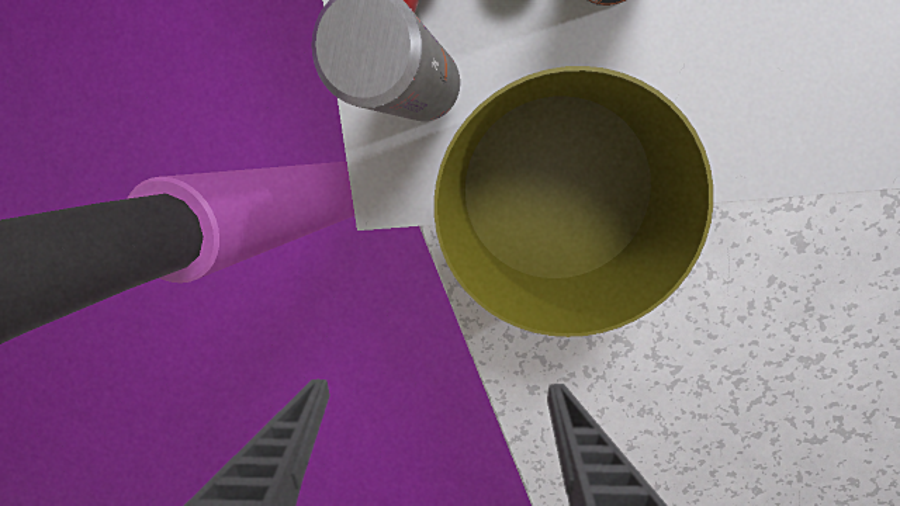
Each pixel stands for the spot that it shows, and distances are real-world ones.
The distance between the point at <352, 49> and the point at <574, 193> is 19.0 centimetres.
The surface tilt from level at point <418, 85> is 90°.
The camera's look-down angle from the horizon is 74°.
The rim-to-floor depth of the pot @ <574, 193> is 10.4 centimetres.
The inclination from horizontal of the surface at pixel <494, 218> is 0°.
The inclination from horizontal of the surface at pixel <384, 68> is 0°.
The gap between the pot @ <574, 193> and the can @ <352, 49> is 2.7 centimetres.
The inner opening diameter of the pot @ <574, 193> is 13.5 centimetres.
